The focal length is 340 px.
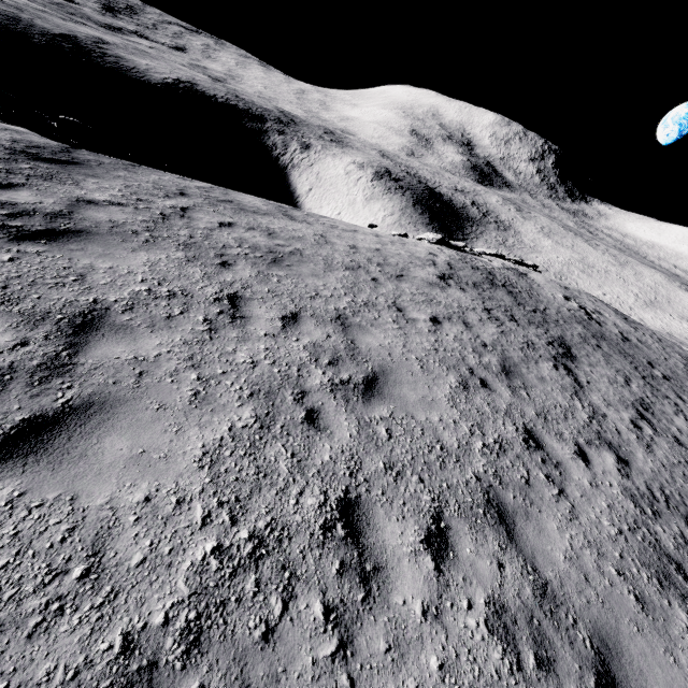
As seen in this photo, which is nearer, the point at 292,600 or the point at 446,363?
the point at 292,600

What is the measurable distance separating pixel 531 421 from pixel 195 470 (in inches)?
232

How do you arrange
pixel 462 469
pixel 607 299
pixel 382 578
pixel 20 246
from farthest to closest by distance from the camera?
pixel 607 299, pixel 20 246, pixel 462 469, pixel 382 578

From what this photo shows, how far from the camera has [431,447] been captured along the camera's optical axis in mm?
4910

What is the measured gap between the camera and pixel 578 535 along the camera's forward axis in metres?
4.59

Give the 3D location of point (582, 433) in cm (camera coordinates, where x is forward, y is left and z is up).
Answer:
(685, -474, -179)

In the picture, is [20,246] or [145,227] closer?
[20,246]

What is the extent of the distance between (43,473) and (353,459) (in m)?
2.97

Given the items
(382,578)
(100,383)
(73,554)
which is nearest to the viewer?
(73,554)

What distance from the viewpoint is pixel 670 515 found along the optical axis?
5738 mm

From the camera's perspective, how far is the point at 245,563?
2.91 m

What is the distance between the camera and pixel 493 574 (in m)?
3.68

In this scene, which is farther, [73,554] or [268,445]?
[268,445]

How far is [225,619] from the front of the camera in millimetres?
2576

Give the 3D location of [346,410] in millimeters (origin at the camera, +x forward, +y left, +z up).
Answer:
(4887, -38, -939)

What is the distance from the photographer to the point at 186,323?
5121mm

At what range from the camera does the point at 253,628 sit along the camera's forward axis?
260 centimetres

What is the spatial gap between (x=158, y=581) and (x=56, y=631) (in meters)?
0.60

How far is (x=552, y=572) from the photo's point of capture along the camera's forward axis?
398 cm

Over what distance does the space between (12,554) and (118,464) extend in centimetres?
87

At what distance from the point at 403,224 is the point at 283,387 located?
7379 centimetres

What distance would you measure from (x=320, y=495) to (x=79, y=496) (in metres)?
2.15

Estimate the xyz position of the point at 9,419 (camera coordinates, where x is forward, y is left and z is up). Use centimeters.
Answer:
(314, 305, -69)
